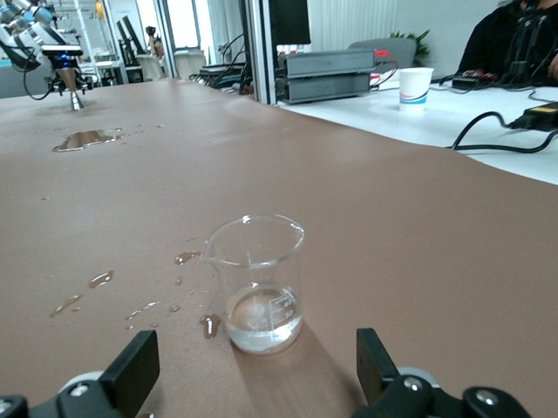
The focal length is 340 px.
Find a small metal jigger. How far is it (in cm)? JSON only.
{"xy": [66, 74], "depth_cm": 98.6}
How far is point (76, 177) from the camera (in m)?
0.465
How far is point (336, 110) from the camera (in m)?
0.807
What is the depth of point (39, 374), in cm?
18.0
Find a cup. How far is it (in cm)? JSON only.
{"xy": [415, 80], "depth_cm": 69.2}
